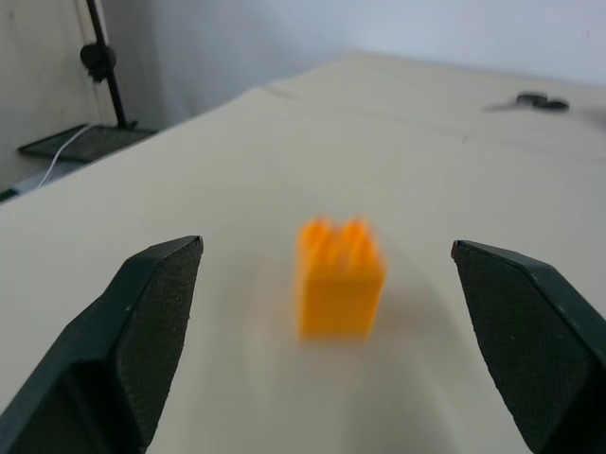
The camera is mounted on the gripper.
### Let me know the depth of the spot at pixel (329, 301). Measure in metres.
0.141 m

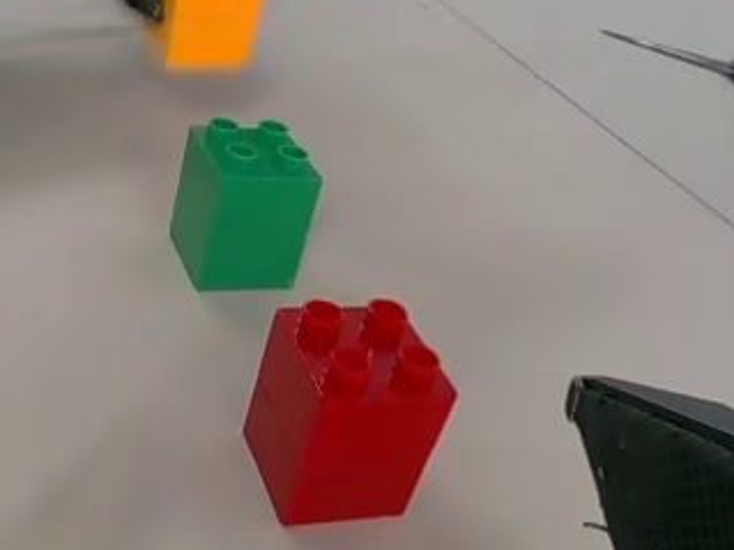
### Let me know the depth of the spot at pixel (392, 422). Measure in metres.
0.187 m

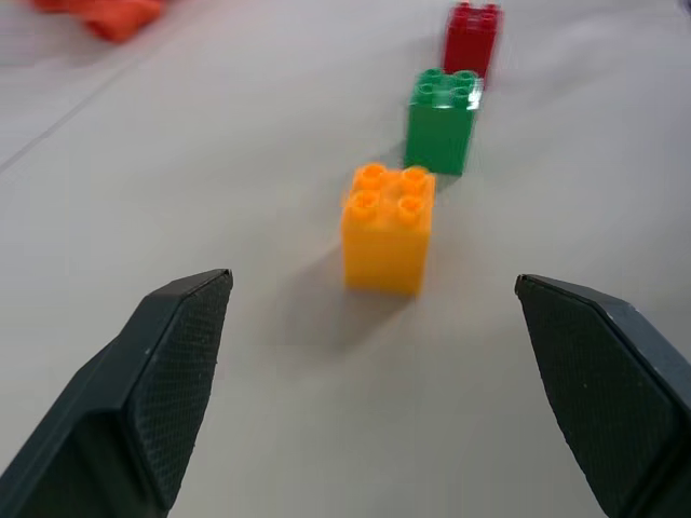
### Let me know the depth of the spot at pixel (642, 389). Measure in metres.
0.061 m

